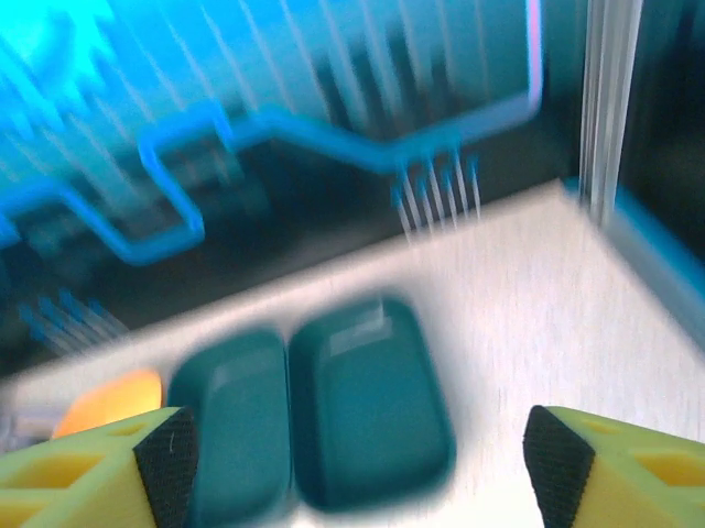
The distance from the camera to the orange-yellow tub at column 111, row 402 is 58.2 cm.
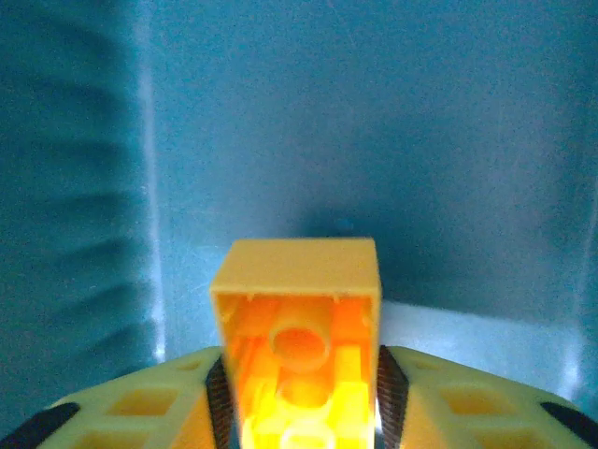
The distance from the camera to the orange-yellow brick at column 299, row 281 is 7.4 cm.
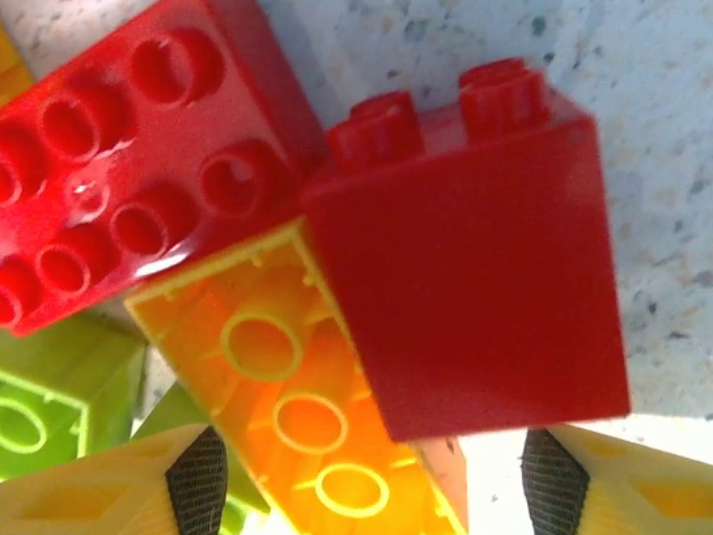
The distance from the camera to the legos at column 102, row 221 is 7.7 cm.
